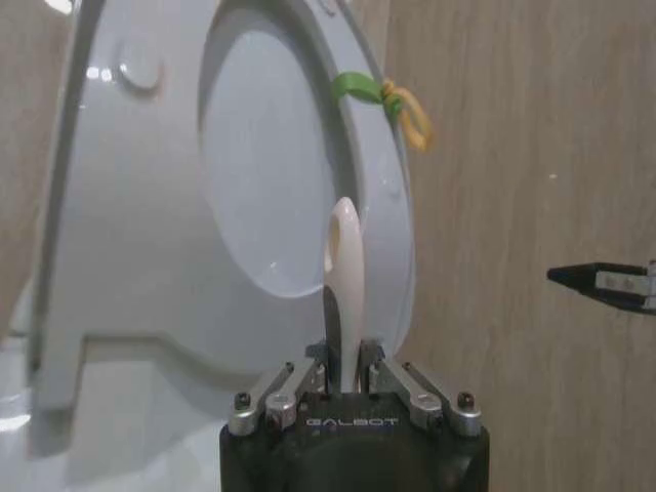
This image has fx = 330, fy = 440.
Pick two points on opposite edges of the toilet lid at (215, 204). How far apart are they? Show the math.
Actual size: about 38.1 cm
Edge pixels: (49, 204), (409, 204)
Apparent size = 409 - 49 = 360 px
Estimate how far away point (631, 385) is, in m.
0.490
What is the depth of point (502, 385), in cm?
63.3
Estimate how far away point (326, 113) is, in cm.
47.0
